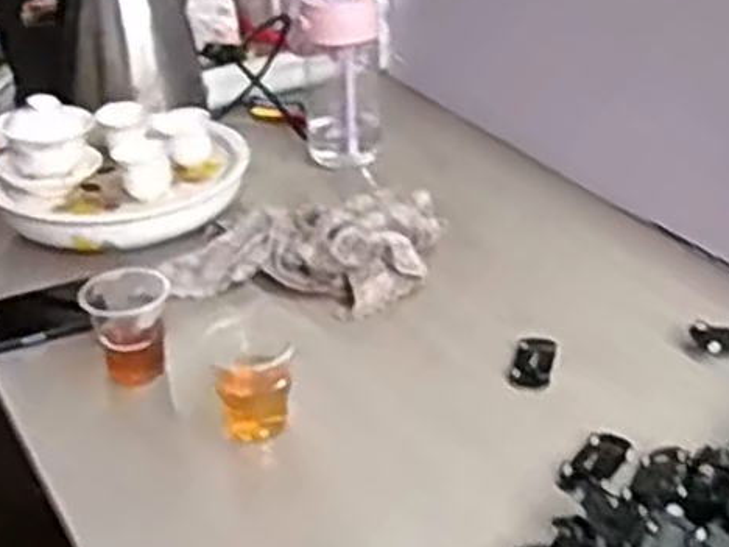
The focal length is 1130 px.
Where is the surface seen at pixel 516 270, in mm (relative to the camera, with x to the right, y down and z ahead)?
(136, -3, 1008)

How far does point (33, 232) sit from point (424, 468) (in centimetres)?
46.3

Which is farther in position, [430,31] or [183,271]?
[430,31]

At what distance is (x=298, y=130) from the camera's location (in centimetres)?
123.2

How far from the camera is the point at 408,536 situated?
72.2cm

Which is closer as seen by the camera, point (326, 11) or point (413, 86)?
point (326, 11)

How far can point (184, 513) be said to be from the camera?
757 mm

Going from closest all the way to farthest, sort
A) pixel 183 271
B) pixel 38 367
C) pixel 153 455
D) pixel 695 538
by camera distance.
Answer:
1. pixel 695 538
2. pixel 153 455
3. pixel 38 367
4. pixel 183 271

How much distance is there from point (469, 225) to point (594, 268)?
5.65 inches

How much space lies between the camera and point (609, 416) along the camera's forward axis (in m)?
0.810

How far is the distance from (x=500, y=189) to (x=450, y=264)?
213 millimetres

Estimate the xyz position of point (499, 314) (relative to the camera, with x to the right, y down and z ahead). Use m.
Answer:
(0.112, 0.034, 0.940)

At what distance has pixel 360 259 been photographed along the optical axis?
960mm

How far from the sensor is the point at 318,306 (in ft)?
3.132

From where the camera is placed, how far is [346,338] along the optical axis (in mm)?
919

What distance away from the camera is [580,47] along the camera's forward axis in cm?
126.4

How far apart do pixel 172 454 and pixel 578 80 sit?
68.9 cm

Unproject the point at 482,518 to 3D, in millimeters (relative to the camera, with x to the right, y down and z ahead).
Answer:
(76, 158, 730)

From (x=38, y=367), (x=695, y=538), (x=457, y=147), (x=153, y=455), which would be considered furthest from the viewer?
(x=457, y=147)

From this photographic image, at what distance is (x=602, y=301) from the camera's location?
37.53 inches

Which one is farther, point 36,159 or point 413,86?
point 413,86

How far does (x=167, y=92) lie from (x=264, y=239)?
0.983 feet

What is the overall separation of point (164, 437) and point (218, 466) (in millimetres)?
56
